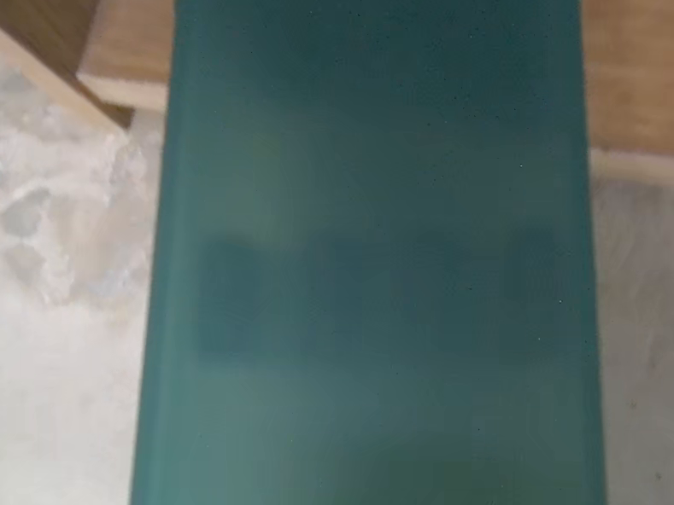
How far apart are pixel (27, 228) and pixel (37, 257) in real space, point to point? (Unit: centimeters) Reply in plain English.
My estimate is 0.9cm.
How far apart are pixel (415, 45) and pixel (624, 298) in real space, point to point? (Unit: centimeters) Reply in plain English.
My estimate is 7.0cm.
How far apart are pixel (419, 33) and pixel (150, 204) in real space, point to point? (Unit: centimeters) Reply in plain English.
My estimate is 8.9cm.
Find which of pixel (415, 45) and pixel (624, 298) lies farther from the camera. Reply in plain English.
The more distant is pixel (624, 298).
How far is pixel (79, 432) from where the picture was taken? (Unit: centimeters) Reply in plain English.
The camera is 14.6cm from pixel (79, 432).
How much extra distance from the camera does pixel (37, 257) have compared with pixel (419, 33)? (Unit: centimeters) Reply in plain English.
Something like 6.3cm.
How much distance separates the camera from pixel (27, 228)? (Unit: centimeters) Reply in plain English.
Roughly 16.6cm from the viewpoint.
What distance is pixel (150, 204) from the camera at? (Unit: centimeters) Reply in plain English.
I'd say 15.8cm.
